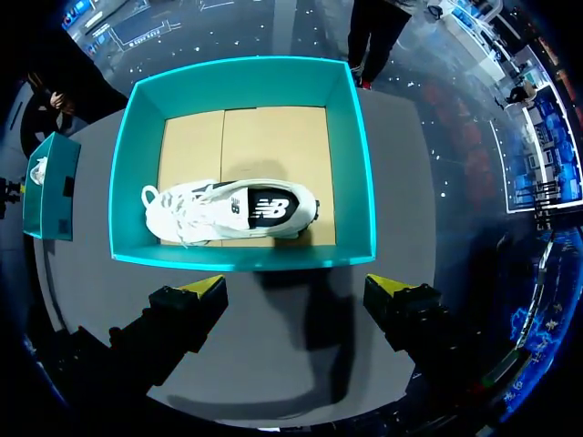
Before the grasp: does the shoe seen at (199, 213) fit within a 20 centimetres grip aperture? yes
Which of these two is further from the camera: the teal shoebox seen at (268, 81), the shoe seen at (199, 213)? Reply in plain English. In this photo, of the teal shoebox seen at (268, 81) and the shoe seen at (199, 213), the more distant one is the teal shoebox.
Where along the depth axis is the tongue, counting from the camera? Report lengths in centimetres. Reply in plain English. The distance between the lens and the tongue is 24.0 centimetres.
